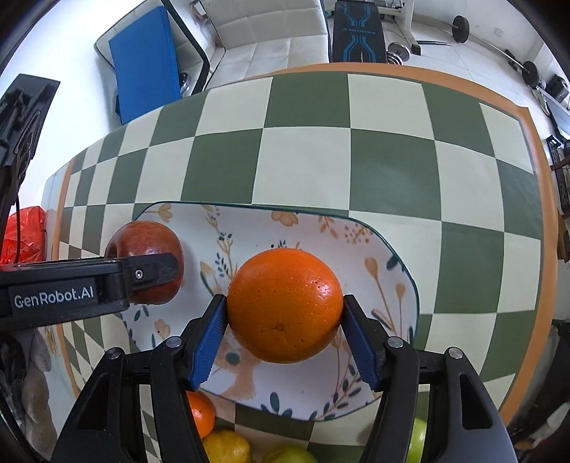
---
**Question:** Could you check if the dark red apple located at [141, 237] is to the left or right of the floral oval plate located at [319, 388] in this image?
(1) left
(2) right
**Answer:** (1)

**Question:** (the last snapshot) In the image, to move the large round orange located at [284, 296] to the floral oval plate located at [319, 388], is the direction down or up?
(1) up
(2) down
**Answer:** (2)

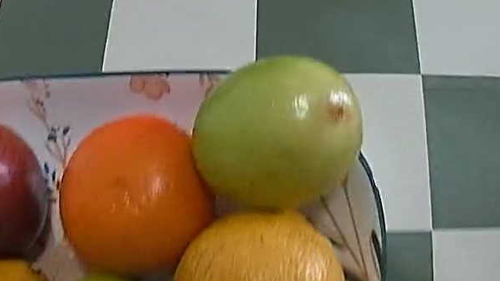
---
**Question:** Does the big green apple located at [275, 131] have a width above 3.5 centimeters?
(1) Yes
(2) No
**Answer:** (1)

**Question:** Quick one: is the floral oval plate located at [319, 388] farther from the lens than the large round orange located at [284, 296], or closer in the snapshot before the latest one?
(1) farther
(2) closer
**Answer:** (1)

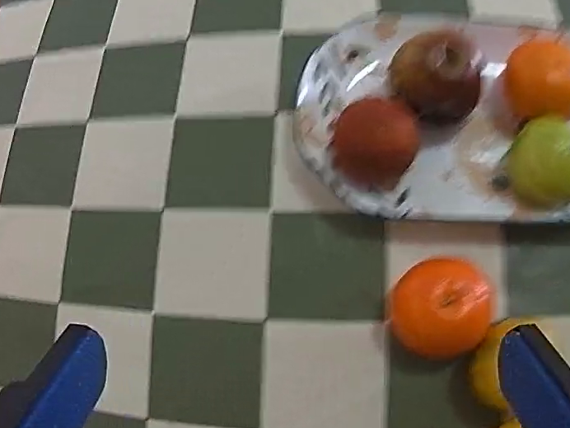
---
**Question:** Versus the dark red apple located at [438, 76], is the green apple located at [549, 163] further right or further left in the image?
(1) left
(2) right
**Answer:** (2)

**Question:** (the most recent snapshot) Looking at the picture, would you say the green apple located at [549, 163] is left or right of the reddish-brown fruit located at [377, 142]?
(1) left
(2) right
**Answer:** (2)

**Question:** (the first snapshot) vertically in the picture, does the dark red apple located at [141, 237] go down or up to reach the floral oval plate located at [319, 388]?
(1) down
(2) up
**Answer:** (1)

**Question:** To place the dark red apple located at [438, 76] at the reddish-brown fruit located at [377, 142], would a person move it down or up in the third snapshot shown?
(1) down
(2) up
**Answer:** (1)

